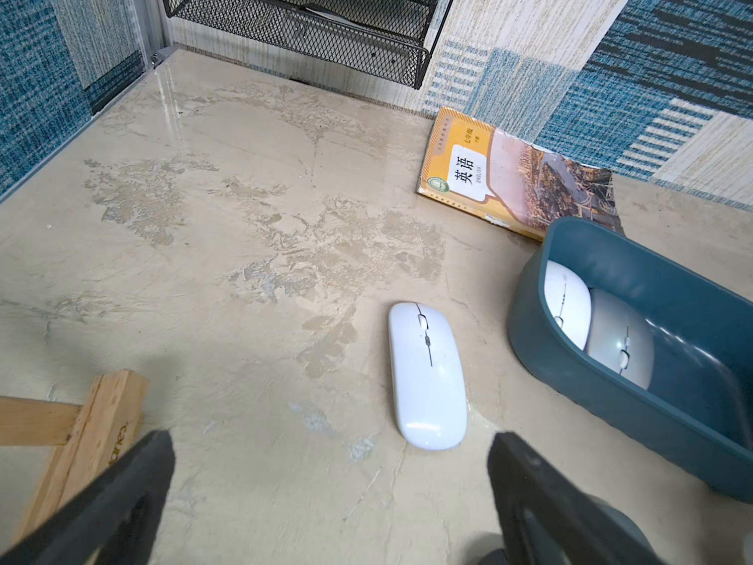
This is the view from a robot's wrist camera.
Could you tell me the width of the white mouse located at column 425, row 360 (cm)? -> around 5.5 centimetres
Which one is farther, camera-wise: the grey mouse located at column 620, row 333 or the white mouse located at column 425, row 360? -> the grey mouse
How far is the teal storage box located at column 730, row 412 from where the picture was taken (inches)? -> around 12.2 inches
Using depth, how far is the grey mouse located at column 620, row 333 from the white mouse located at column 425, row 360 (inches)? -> around 7.9 inches
